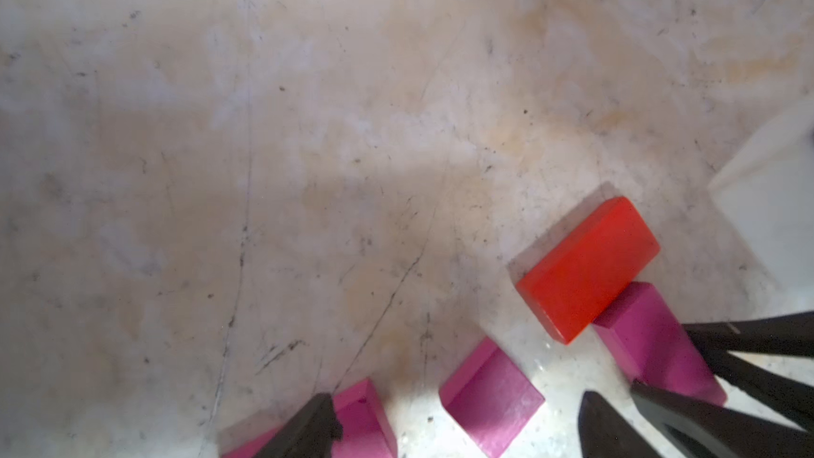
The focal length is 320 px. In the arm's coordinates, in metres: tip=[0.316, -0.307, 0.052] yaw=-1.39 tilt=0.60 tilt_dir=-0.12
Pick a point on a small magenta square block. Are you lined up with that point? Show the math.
Small magenta square block: pixel (491, 410)
Going straight down, the gripper lands at: (434, 367)
Offset right in the picture ≈ 0.021 m
Offset up in the picture ≈ -0.012 m
Picture right, in the arm's axes = (cos(yaw), sin(yaw)) = (cos(-1.39), sin(-1.39)) = (0.180, -0.984)
Picture up, in the arm's axes = (-sin(yaw), cos(yaw)) = (0.984, 0.180)
Move = offset right × picture right + offset up × picture up = 0.021 × (0.180, -0.984) + (-0.012) × (0.984, 0.180) = (-0.008, -0.023) m
Target = tip + move = (0.316, -0.307) + (-0.008, -0.023) = (0.308, -0.330) m
Distance to move = √((-0.008)² + (-0.023)²) = 0.024 m
Lined up (within 0.02 m)? 0.024 ≥ 0.02, so no
